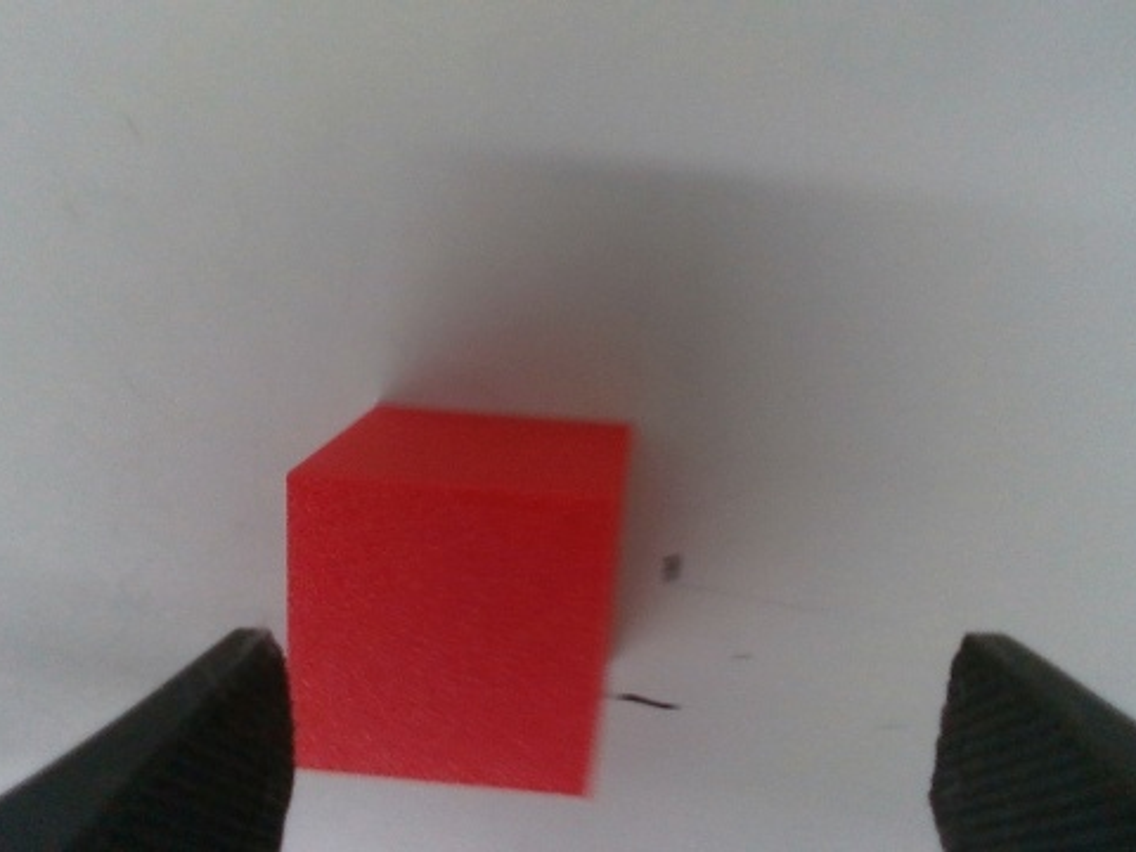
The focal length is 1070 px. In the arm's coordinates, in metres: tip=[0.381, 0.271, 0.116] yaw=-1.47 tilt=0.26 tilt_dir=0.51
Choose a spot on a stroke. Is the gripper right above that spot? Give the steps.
Stroke: pixel (644, 701)
Going straight down, the gripper lands at: (634, 557)
Offset right in the picture ≈ 0.002 m
Offset up in the picture ≈ -0.029 m
Picture right, in the arm's axes = (cos(yaw), sin(yaw)) = (cos(-1.47), sin(-1.47)) = (0.101, -0.995)
Picture up, in the arm's axes = (-sin(yaw), cos(yaw)) = (0.995, 0.101)
Move = offset right · picture right + offset up · picture up = 0.002 · (0.101, -0.995) + (-0.029) · (0.995, 0.101) = (-0.029, -0.005) m
Target = tip + move = (0.381, 0.271) + (-0.029, -0.005) = (0.352, 0.266) m
Length of the move = √((-0.029)² + (-0.005)²) = 0.029 m
Lined up (within 0.02 m)? 0.029 ≥ 0.02, so no
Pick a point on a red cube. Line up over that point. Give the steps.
Red cube: pixel (457, 590)
Going straight down, the gripper lands at: (634, 557)
Offset right in the picture ≈ -0.024 m
Offset up in the picture ≈ 0.005 m, after correcting for the viewing angle (in raw pixels, the point is below the landing spot)
Picture right, in the arm's axes = (cos(yaw), sin(yaw)) = (cos(-1.47), sin(-1.47)) = (0.101, -0.995)
Picture up, in the arm's axes = (-sin(yaw), cos(yaw)) = (0.995, 0.101)
Move = offset right · picture right + offset up · picture up = -0.024 · (0.101, -0.995) + 0.005 · (0.995, 0.101) = (0.003, 0.024) m
Target = tip + move = (0.381, 0.271) + (0.003, 0.024) = (0.384, 0.295) m
Length of the move = √(0.003² + 0.024²) = 0.024 m
Lined up to begin with (within 0.02 m)? 0.024 ≥ 0.02, so no
